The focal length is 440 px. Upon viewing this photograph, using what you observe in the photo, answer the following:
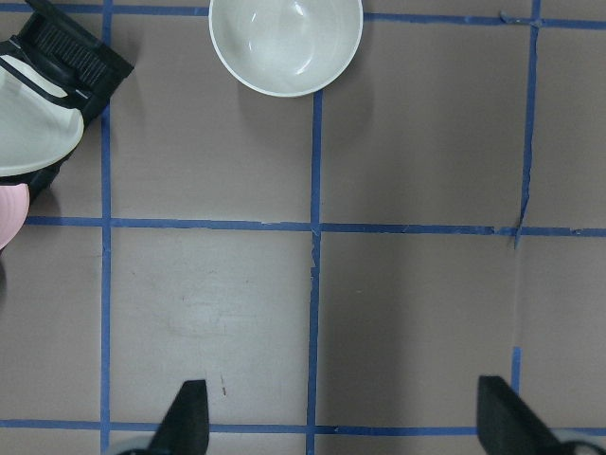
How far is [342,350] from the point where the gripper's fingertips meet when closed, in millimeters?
364

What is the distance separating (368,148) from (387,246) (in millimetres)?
115

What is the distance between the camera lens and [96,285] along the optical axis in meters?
0.505

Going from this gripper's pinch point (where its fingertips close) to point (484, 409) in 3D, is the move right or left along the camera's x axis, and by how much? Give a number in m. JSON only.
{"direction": "right", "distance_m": 0.044}

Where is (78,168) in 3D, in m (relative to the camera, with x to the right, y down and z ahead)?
(-0.258, -0.069, 0.497)

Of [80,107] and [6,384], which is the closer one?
[80,107]

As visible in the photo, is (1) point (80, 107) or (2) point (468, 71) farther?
(2) point (468, 71)

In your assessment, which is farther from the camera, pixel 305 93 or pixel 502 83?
pixel 502 83

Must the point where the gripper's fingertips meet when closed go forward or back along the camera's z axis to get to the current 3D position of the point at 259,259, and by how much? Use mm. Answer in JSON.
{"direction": "forward", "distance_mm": 346}

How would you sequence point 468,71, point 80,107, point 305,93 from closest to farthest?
point 305,93 < point 80,107 < point 468,71

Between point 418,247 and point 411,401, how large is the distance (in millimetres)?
182

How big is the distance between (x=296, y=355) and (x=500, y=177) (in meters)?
0.313

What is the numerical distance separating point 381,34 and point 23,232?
464 mm

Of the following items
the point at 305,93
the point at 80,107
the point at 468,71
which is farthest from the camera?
the point at 468,71

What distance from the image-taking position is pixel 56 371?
50.9cm

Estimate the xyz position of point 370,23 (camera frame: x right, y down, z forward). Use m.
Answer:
(0.073, -0.232, 0.494)

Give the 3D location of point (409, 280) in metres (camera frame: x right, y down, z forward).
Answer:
(0.121, 0.059, 0.510)

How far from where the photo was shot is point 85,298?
50.5 centimetres

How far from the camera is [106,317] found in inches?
19.95

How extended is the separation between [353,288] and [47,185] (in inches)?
14.38

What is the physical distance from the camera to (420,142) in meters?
0.502

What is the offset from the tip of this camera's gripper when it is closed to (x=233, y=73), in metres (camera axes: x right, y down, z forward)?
(-0.083, -0.209, 0.267)

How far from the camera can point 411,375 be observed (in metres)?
0.516

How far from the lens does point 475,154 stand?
0.503m

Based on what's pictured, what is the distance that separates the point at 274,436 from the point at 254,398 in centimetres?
5.1

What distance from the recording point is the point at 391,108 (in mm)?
499

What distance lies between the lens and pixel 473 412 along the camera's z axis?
520 mm
